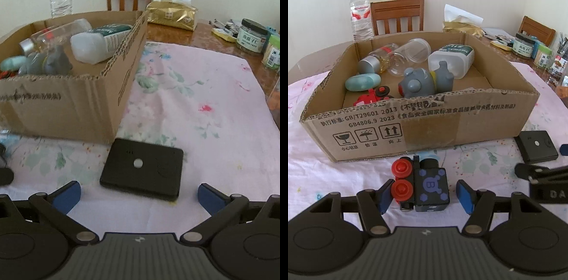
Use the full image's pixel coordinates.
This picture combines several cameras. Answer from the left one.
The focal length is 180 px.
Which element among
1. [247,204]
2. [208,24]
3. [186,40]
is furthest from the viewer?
[208,24]

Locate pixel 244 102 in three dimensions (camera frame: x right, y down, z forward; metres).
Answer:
(0.149, -0.054, 0.223)

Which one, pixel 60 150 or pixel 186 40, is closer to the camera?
pixel 60 150

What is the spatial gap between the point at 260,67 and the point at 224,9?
99.8cm

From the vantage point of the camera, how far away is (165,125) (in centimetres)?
19.2

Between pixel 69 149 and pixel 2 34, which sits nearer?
pixel 69 149

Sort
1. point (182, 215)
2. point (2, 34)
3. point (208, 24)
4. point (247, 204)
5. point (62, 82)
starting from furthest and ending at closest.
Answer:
1. point (2, 34)
2. point (208, 24)
3. point (182, 215)
4. point (62, 82)
5. point (247, 204)

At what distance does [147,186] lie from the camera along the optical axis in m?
0.143

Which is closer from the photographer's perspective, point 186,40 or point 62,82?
point 62,82

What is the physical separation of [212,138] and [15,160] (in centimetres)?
21.4

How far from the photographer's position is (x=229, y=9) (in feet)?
2.917

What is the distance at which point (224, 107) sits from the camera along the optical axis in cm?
21.3

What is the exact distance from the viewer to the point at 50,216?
0.216 feet

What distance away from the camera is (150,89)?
228 millimetres

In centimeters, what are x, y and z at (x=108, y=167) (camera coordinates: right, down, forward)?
(-2.7, 2.3, 15.2)

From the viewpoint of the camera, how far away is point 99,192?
0.147 m

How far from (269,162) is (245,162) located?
0.116 ft

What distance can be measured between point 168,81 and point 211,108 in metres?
0.071

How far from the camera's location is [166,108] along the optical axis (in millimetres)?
208

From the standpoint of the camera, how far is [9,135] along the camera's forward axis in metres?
0.180

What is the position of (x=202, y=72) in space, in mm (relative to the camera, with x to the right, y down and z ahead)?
(98, -106, 261)

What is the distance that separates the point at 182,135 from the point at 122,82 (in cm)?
8.0

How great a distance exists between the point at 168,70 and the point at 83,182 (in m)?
0.203
